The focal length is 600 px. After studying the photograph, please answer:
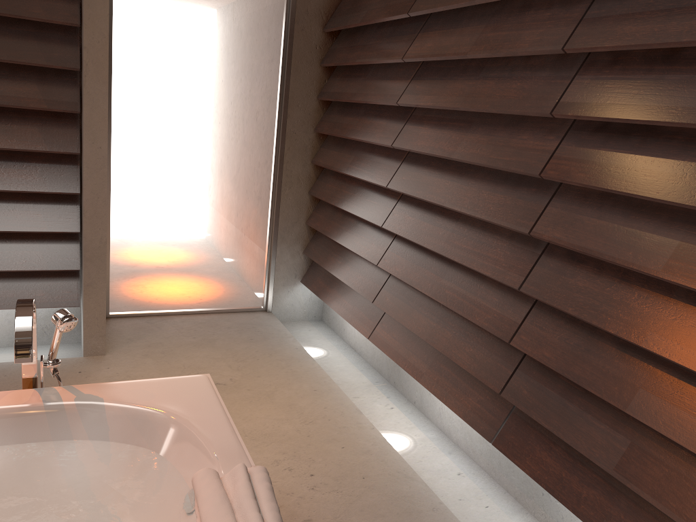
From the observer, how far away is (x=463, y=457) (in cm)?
252

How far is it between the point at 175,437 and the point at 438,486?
1.21m

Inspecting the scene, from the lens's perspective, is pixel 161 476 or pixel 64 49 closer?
pixel 161 476

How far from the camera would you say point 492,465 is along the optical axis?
2.40 metres

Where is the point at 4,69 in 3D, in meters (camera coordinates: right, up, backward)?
(-1.53, 0.85, -2.69)

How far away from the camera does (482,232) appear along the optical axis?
7.45 feet

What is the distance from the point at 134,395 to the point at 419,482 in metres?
1.12

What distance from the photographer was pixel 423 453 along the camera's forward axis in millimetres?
2520

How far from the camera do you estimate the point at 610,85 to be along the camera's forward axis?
172cm

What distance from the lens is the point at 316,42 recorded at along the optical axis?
349cm

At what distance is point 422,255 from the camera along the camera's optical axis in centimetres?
265

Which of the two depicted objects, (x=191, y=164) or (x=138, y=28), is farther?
(x=191, y=164)

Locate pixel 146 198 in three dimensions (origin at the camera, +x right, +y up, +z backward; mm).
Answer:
(-1121, 346, -3354)

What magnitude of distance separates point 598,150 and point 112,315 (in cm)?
274

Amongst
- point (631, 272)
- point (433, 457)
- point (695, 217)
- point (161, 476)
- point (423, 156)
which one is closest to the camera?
point (161, 476)

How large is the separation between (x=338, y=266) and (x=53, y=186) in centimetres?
148

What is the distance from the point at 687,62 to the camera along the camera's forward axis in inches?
60.7

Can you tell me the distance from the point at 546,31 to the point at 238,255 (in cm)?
228

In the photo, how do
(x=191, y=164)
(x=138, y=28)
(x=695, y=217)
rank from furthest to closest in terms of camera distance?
(x=191, y=164) → (x=138, y=28) → (x=695, y=217)

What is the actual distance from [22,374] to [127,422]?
0.32 meters

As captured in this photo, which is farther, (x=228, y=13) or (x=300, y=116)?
(x=300, y=116)

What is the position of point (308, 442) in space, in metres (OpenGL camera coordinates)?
(-0.15, -0.72, -2.38)

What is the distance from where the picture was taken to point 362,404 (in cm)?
289
